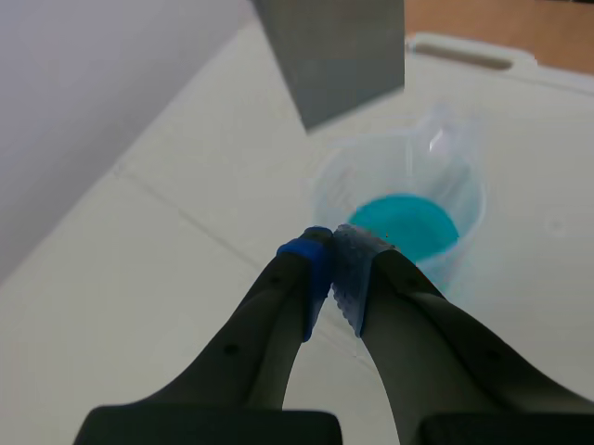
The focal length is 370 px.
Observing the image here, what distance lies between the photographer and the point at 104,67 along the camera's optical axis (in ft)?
1.570

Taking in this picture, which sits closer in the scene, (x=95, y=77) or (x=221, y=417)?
(x=221, y=417)

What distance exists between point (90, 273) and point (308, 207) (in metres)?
0.234

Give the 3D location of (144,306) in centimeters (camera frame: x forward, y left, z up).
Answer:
(32.7, 14.0, -6.9)

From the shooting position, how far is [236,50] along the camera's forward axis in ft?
1.503

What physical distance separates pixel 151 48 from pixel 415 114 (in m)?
0.383

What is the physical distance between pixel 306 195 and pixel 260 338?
0.258 meters

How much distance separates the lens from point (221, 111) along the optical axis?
1.360 feet

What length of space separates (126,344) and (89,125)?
34.3 cm

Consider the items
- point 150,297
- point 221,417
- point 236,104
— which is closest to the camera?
point 221,417

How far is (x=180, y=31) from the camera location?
1.671 feet

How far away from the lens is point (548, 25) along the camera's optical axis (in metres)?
0.497

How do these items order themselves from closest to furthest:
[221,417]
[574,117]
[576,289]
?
[221,417]
[576,289]
[574,117]

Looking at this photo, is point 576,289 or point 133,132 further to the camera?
point 133,132

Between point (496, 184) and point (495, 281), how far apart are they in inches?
3.01

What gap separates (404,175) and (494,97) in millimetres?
114

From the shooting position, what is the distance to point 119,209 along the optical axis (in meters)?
0.397

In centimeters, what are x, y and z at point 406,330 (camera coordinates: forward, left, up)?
(8.4, -2.5, -2.3)

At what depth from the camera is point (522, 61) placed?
1.035 ft

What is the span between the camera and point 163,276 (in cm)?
33.6

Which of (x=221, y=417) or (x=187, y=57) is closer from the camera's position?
(x=221, y=417)

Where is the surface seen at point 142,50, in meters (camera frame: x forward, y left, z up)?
(0.494, 0.214, 0.245)

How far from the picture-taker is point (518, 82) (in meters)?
0.307
